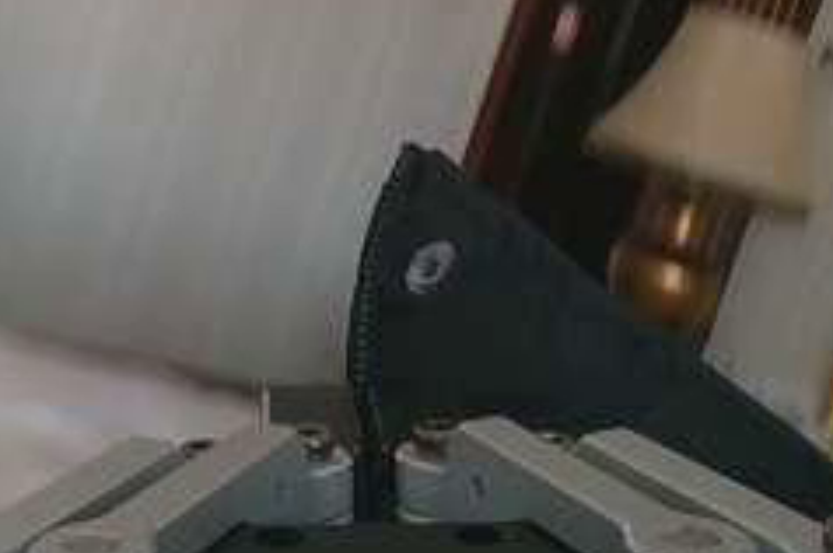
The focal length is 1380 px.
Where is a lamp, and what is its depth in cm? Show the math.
Location: (715, 113)
Edges: (627, 96), (763, 207)
Span in pixels = sqrt((763 - 627)**2 + (207 - 96)**2) = 176 px
Actual span ~ 32.0 cm
Distance from the camera = focal length * actual span / span in pixels = 1380 * 32.0 / 176 = 250.9 cm
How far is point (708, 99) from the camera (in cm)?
253.1
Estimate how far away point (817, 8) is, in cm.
281.3
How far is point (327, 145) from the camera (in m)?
3.83
